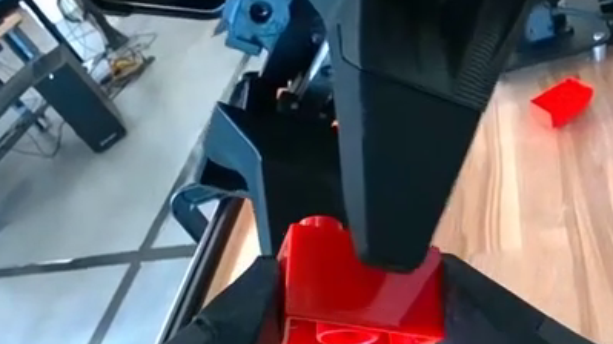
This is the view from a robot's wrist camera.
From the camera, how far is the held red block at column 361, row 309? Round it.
0.1m

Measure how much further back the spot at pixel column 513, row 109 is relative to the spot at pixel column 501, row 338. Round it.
0.5m

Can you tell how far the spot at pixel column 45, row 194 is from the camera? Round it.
3.3m

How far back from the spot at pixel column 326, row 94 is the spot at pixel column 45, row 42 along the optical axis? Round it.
3.7m

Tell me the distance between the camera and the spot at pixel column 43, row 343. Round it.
2.1m

